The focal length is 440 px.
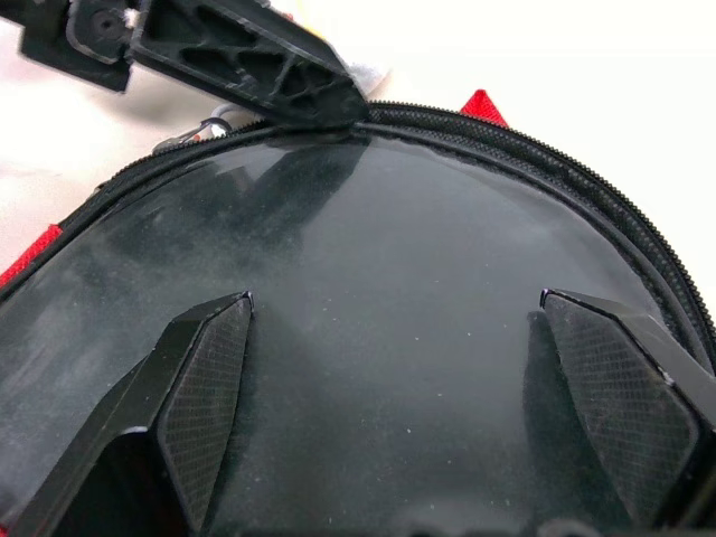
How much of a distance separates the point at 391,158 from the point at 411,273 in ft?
0.143

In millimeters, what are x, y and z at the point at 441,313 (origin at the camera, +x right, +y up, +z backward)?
(21, -10, -105)

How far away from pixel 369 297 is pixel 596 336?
0.160 ft

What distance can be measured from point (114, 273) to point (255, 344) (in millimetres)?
42

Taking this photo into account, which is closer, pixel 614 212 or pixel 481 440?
pixel 481 440

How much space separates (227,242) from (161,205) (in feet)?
0.079

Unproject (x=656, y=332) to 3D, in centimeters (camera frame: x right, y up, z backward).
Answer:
(4.9, -1.0, -7.1)

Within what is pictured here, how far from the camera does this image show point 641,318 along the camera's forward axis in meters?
0.074

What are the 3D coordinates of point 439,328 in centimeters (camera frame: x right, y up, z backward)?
(2.0, -1.3, -10.2)

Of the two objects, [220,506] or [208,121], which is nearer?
[220,506]

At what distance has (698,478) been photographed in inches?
2.25

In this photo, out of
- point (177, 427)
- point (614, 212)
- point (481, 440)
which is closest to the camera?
point (177, 427)

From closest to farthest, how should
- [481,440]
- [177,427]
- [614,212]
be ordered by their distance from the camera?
[177,427], [481,440], [614,212]

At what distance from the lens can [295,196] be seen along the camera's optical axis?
126mm

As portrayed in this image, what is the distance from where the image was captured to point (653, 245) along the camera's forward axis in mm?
118

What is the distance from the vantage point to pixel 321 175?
131mm

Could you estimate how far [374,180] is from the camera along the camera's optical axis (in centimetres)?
13.1

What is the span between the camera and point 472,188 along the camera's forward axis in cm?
12.9

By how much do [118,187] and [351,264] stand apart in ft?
0.235

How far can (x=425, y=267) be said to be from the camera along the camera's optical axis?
0.112 meters

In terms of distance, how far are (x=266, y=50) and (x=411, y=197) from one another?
0.057 metres

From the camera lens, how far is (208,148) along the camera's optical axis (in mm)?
134
